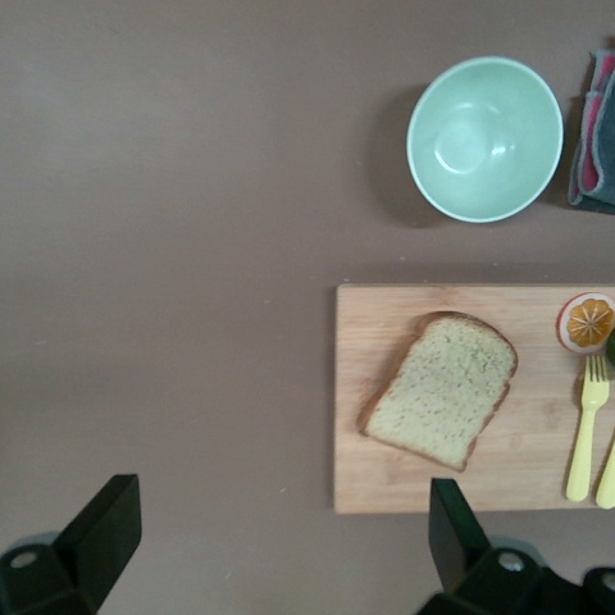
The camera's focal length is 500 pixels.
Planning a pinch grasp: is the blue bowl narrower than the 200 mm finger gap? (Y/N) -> Y
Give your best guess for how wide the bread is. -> 107 mm
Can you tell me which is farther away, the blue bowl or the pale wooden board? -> the pale wooden board
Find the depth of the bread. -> 455 mm
